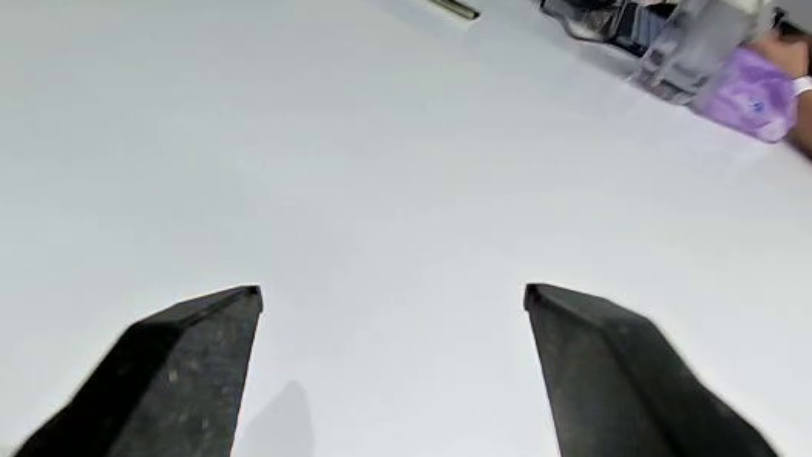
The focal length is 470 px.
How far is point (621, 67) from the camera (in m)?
0.63
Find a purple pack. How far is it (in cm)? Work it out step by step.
Position in the image: (751, 90)
Edge pixels: (733, 128), (774, 67)
Size in pixels = √((774 − 733)² + (128 − 67)²) = 73 px
Physical size ≈ 9.0 cm
Depth = focal length × physical size ÷ size in pixels = 470 × 9.0 ÷ 73 = 57.9 cm
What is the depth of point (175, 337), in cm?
6.9
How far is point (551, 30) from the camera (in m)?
0.64
